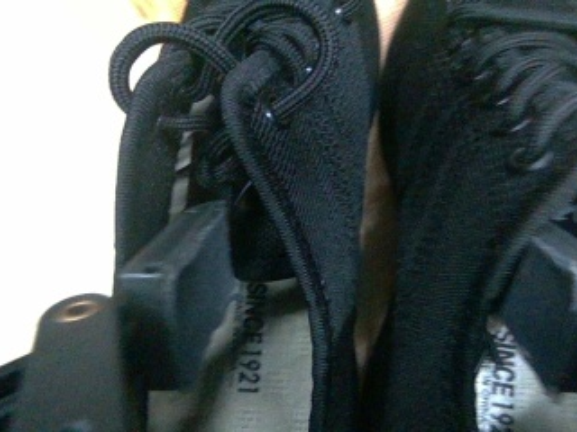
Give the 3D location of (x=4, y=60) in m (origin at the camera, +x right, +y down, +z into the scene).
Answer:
(-0.165, -0.091, 0.240)

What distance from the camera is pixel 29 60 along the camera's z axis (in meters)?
0.239

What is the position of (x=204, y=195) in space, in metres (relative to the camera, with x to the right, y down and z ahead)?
(-0.021, -0.005, 0.100)

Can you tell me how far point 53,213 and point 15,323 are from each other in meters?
0.055

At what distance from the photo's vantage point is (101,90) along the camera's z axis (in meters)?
0.227

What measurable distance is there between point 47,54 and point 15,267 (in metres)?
0.124

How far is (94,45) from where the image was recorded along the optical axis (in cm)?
23.6

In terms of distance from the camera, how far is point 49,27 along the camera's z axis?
24.3 centimetres

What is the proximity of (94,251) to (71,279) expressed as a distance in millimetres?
17

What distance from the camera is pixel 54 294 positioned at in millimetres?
199

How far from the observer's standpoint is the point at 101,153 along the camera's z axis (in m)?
0.216

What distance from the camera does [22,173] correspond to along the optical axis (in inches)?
8.62

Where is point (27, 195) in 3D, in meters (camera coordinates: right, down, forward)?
(-0.136, -0.011, 0.215)

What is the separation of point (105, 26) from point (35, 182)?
3.96 inches

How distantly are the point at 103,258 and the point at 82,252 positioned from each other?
12mm

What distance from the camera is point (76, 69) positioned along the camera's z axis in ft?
0.765

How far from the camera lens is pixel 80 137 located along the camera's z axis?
0.221 m
